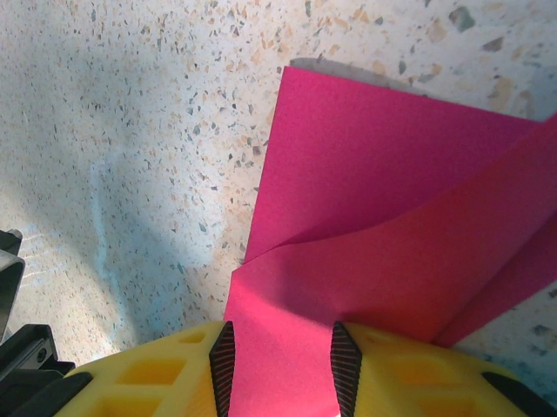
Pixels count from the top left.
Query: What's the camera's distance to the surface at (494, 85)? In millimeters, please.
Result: Its depth is about 60 mm.
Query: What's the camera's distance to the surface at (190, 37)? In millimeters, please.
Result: Its depth is about 111 mm.
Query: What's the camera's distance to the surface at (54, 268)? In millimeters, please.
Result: Its depth is about 265 mm.
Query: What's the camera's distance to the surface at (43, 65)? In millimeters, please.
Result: Its depth is about 199 mm.
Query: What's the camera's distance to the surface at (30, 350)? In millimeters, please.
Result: Its depth is about 145 mm.
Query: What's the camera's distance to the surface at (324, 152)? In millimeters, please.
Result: Its depth is about 83 mm.
